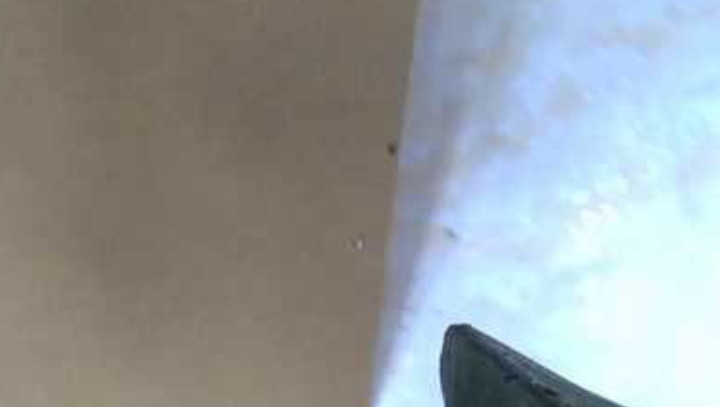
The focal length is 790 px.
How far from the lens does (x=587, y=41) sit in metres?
0.242

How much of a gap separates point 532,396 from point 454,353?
0.111 ft

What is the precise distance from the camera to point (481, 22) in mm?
253

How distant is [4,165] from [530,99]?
6.11 inches

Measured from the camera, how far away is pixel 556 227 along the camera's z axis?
257 mm

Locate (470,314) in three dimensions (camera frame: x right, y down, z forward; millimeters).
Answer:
(36, 38, 275)

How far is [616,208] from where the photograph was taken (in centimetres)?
24.8

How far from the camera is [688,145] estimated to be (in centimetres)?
23.7

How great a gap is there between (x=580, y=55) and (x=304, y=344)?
124 millimetres

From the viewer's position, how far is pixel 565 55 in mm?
245

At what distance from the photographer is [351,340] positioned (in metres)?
0.281

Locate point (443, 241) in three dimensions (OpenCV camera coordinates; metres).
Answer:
(0.026, 0.013, 0.274)

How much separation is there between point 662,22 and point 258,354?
0.501ft

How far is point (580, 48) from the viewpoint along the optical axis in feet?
0.797

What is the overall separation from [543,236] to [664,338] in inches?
1.78

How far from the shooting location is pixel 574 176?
0.826ft

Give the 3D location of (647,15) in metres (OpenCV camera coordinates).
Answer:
(0.077, -0.051, 0.234)
